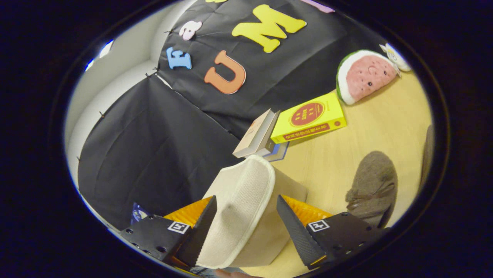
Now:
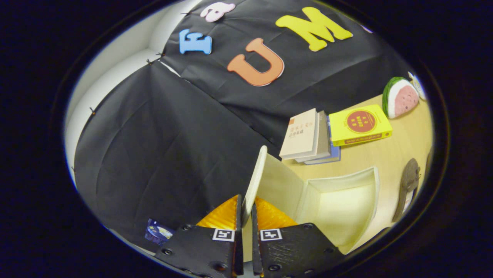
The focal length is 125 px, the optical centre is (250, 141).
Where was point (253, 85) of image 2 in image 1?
[224, 93]
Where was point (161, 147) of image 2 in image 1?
[154, 147]
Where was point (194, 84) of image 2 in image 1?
[182, 95]
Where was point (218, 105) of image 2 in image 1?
[201, 113]
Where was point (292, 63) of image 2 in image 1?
[252, 68]
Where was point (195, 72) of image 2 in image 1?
[182, 85]
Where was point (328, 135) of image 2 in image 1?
[271, 132]
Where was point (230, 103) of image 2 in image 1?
[210, 111]
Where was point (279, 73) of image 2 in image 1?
[243, 80]
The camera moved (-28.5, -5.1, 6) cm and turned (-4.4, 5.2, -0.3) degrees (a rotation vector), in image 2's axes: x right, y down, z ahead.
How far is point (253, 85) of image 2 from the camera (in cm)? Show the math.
In image 1: (224, 93)
Lens distortion: too large to triangulate
Estimated depth ≈ 76.2 cm
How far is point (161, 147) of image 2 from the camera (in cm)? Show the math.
In image 1: (154, 147)
Lens distortion: too large to triangulate
Estimated depth ≈ 69.2 cm
